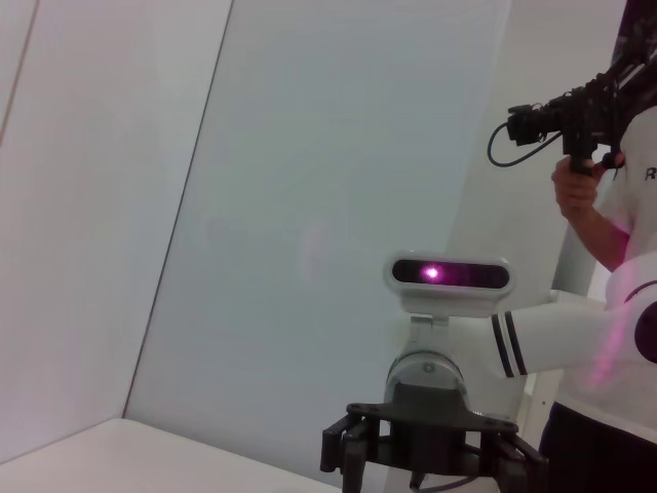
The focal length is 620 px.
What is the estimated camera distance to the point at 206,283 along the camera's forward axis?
3.009 ft

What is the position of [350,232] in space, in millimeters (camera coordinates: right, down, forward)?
(41, -25, 901)

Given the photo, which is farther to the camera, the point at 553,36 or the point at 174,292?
the point at 553,36

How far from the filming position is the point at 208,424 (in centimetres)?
90.1

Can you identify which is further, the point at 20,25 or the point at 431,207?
the point at 431,207

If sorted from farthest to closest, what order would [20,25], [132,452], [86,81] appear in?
[132,452], [86,81], [20,25]

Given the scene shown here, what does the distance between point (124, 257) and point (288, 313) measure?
24.2 centimetres

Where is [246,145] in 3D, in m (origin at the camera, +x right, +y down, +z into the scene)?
(-0.111, -0.156, 0.928)

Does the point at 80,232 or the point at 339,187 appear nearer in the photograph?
the point at 80,232

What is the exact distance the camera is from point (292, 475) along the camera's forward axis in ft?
2.788

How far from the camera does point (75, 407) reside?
774 millimetres

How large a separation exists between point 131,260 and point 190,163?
18.6 cm

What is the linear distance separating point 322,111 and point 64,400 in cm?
51.8

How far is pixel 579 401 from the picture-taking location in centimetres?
96.3

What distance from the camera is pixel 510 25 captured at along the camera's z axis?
2.004 metres

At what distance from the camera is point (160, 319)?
918 mm

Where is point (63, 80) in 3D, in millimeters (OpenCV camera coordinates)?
(-246, -162, 602)

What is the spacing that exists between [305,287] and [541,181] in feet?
3.986

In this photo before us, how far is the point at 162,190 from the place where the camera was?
2.832ft

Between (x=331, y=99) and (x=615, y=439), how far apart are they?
64.6cm

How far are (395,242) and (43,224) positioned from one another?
467 mm

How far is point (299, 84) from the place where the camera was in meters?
0.926

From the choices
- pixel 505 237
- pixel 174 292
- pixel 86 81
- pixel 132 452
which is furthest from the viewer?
pixel 505 237
